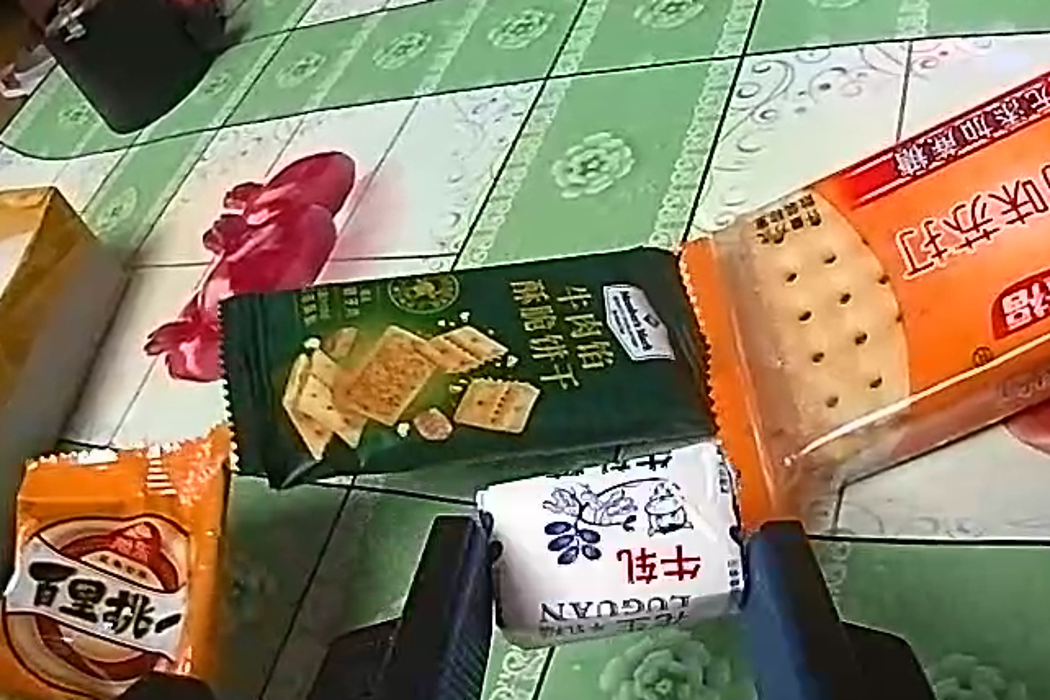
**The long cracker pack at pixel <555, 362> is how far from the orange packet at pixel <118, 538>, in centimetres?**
Somewhere around 8.8cm.

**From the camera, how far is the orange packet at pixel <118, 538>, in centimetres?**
The orange packet at pixel <118, 538> sits about 16.2cm away.

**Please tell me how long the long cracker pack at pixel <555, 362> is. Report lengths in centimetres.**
About 9.0cm, I think.

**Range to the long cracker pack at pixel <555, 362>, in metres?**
I'd estimate 0.186m.

